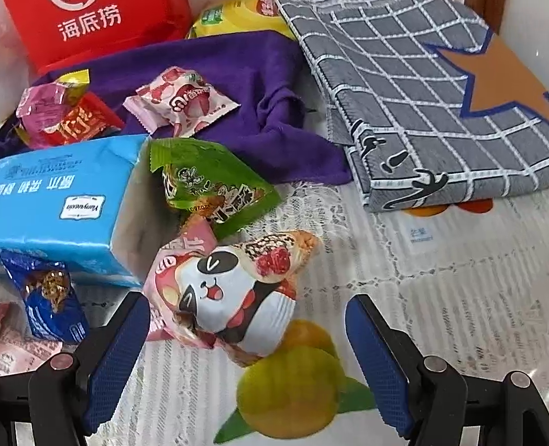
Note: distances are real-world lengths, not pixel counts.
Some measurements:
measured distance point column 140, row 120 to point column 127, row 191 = 133 mm
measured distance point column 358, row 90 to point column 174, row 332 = 198 mm
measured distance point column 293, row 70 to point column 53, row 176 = 217 mm
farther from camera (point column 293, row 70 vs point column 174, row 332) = point column 293, row 70
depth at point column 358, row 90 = 216 mm
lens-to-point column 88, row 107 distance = 261 mm
